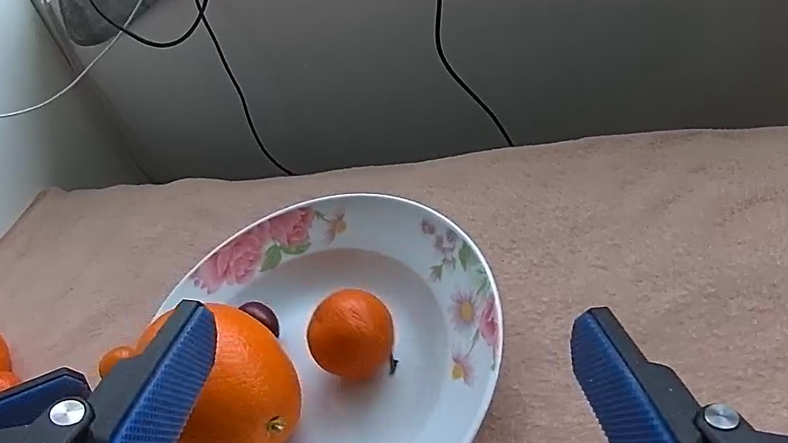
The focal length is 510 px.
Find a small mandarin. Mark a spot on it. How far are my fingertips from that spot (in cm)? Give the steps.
Where the fingertips would meet: at (394, 313), depth ≈ 12.9 cm
Small mandarin: at (350, 334), depth ≈ 18.9 cm
Ahead = object depth - fingertip depth = 18.9 - 12.9 = 6.0 cm
Right of the fingertips ≈ -1.6 cm
Down from the fingertips ≈ 2.6 cm
Total distance = √(ahead² + right² + down²) = √(6.0² + (-1.6)² + 2.6²) = 6.7 cm
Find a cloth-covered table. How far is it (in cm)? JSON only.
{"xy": [757, 280], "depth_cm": 17.2}
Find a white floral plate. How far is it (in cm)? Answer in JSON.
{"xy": [470, 395], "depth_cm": 15.9}
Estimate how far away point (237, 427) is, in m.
0.160
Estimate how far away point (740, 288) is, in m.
0.173
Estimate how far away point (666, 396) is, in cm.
7.5
